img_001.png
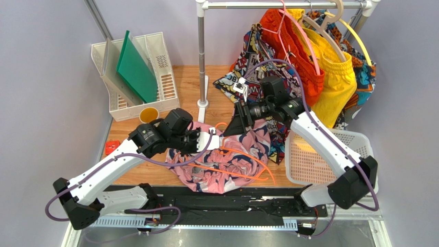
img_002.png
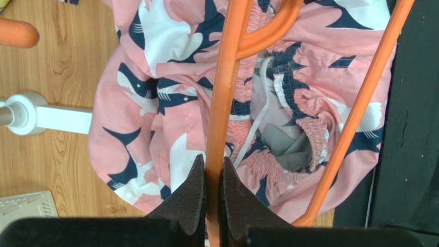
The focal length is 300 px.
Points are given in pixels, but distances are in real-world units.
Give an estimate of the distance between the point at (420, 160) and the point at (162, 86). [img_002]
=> 10.8 inches
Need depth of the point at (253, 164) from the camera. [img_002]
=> 12.3 inches
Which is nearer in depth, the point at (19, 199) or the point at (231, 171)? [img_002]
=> the point at (231, 171)
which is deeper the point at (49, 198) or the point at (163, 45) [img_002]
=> the point at (49, 198)
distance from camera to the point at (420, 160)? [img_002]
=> 11.9 inches
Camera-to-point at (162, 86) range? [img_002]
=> 11.7 inches
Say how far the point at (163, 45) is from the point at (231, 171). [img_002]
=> 7.5 inches
